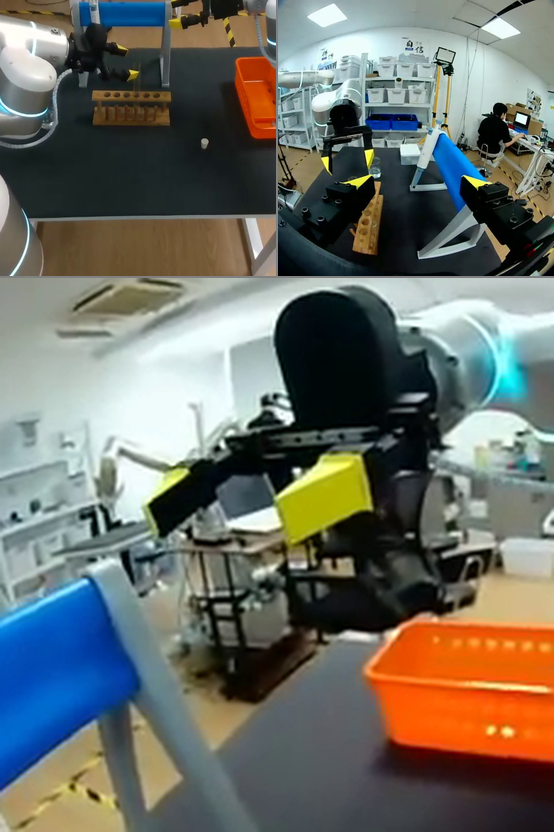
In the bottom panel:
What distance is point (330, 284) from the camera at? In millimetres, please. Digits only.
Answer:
4119
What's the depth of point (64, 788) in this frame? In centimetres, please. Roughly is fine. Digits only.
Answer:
189
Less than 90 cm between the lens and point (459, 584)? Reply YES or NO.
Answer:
NO.
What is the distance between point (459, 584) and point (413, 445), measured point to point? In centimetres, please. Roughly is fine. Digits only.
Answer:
190
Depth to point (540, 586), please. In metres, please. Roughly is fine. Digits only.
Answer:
3.19
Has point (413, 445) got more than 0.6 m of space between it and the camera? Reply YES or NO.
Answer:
NO.
